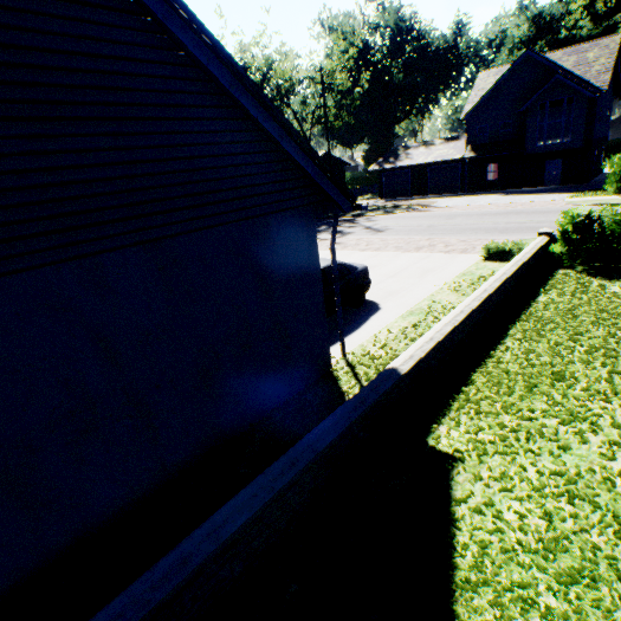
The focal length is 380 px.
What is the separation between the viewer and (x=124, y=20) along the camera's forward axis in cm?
432

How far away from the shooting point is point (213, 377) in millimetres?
5918

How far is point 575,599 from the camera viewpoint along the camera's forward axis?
3.63 m

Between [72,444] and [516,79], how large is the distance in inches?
1672

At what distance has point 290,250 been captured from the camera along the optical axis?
271 inches

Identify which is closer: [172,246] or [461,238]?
[172,246]

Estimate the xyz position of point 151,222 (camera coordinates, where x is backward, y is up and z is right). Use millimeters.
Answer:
(-4852, 1137, -2071)

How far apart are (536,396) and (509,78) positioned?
38.2 metres

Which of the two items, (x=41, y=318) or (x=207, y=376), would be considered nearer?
(x=41, y=318)

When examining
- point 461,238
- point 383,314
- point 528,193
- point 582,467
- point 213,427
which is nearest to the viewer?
point 582,467

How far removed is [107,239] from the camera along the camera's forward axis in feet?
14.6

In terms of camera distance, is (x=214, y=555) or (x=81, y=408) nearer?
(x=214, y=555)

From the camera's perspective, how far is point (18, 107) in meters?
3.67

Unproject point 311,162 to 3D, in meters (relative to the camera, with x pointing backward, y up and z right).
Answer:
(-6.42, 2.49, 0.00)

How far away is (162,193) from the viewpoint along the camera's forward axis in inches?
193

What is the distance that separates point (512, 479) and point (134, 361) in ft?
16.9

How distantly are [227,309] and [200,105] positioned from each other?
291cm

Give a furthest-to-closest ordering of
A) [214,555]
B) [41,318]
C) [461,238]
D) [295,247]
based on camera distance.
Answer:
[461,238], [295,247], [41,318], [214,555]

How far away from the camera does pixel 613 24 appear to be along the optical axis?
54.3 m

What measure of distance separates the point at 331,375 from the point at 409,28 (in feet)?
228

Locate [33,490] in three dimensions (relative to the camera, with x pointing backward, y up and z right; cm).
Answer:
(-417, -206, -318)

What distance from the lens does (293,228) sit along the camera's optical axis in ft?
22.6

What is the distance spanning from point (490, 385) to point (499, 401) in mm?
562
